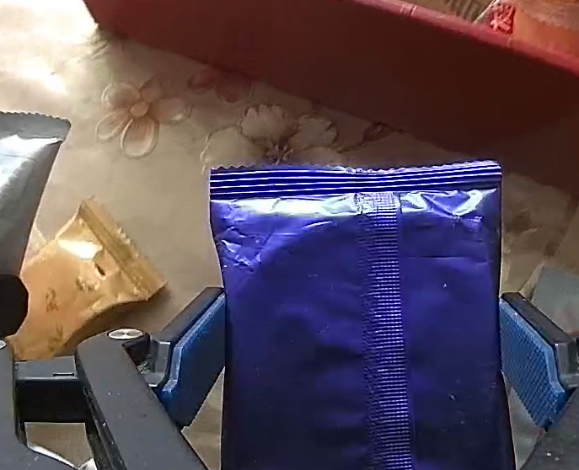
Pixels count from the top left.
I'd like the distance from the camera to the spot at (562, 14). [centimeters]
18.5 centimeters
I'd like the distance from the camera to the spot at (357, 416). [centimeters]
12.8 centimeters
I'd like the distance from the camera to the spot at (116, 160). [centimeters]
25.5 centimeters
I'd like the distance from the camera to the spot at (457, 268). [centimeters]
13.3 centimeters
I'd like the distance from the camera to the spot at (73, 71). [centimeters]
27.9 centimeters
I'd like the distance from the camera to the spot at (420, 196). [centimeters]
13.9 centimeters
